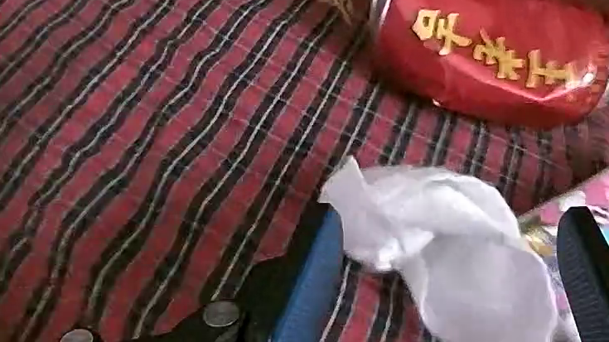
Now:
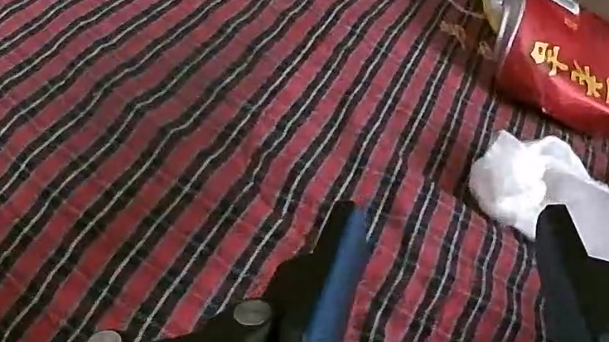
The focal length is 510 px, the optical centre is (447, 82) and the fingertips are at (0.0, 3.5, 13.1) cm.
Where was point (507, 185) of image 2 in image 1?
[362, 233]
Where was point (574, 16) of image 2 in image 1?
out of view
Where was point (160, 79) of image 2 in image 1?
out of view
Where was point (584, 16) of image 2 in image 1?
out of view
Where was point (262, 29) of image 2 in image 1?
[78, 30]
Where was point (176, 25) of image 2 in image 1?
out of view
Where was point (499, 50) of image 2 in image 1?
[375, 23]
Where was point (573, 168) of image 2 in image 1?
[471, 199]
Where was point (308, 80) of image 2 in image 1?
[118, 91]
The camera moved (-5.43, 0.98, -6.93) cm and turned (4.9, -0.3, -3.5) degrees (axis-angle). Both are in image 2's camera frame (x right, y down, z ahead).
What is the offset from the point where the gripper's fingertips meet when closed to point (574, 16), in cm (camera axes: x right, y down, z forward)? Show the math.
Match in image 1: out of view, so can't triangulate
Estimated depth ≈ 29.6 cm
Right of the camera ≈ 7.6 cm
Down from the camera ≈ -3.9 cm
From the fingertips = (right, down, depth) - fingertips = (7.6, -3.9, 29.6) - (0.0, 3.5, 13.1) = (7.6, -7.4, 16.5) cm
Between the fingers? no
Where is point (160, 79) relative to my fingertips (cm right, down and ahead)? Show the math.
Match in image 1: out of view, so can't triangulate
Estimated depth ≈ 18.3 cm
Right of the camera ≈ -11.6 cm
Down from the camera ≈ -0.1 cm
From the fingertips = (right, down, depth) - fingertips = (-11.6, -0.1, 18.3) - (0.0, 3.5, 13.1) = (-11.6, -3.6, 5.2) cm
Between the fingers? no
